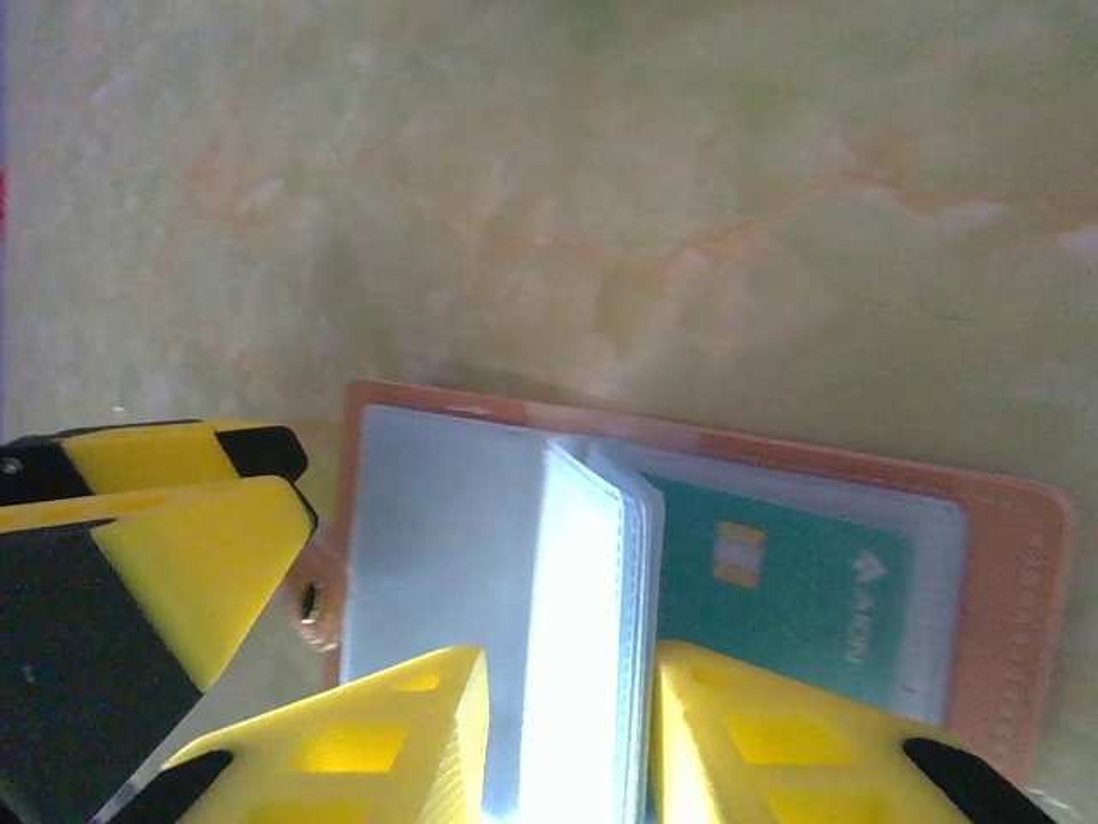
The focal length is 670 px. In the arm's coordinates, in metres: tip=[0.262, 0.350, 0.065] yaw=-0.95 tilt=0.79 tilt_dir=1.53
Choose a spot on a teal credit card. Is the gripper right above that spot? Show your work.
Teal credit card: pixel (791, 584)
Where the gripper would land: (610, 653)
Error right in the image ≈ 0.017 m
Error up in the image ≈ 0.007 m
Image right, in the arm's axes = (cos(yaw), sin(yaw)) = (cos(-0.95), sin(-0.95)) = (0.582, -0.813)
Image up, in the arm's axes = (-sin(yaw), cos(yaw)) = (0.813, 0.582)
Move = error right × image right + error up × image up = 0.017 × (0.582, -0.813) + 0.007 × (0.813, 0.582) = (0.016, -0.010) m
Target = tip + move = (0.262, 0.350) + (0.016, -0.010) = (0.278, 0.340) m
Length of the move = √(0.016² + (-0.010)²) = 0.019 m
Lined up (within 0.02 m)? 0.019 < 0.02, so yes
